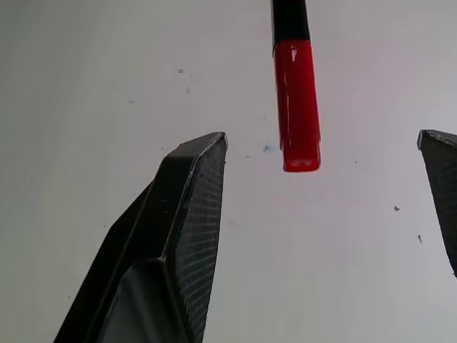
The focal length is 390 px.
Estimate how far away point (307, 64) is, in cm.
10.8
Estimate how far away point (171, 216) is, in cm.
6.5
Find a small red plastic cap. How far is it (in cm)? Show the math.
Location: (298, 116)
Opposite edges: (293, 40), (302, 172)
Size in pixels = sqrt((302 - 293)^2 + (172 - 40)^2) = 132 px
Physical size ≈ 3.7 cm
Distance from the camera = focal length * physical size / size in pixels = 390 * 3.7 / 132 = 10.9 cm
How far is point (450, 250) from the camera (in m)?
0.088
